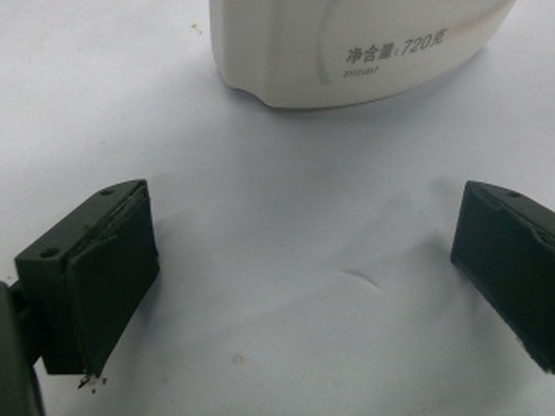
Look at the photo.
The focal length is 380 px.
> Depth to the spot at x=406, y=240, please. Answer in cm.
about 10.6 centimetres
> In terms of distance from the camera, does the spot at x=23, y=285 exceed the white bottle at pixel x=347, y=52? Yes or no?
no
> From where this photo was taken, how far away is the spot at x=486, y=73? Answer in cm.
about 13.1 centimetres
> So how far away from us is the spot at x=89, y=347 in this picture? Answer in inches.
about 2.6 inches
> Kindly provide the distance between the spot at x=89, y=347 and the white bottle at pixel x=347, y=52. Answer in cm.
about 8.9 centimetres
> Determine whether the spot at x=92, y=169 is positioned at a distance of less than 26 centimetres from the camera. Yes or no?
yes
